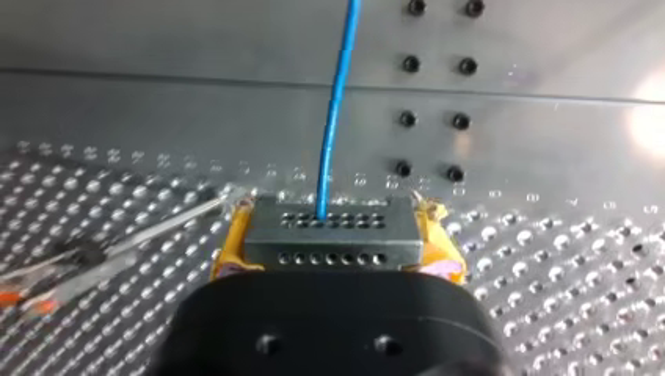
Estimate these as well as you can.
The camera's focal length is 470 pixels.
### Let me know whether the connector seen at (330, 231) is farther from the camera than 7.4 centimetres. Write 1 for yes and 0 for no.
1

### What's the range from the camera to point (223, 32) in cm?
29.5

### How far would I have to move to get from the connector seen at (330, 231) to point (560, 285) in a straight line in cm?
21.7

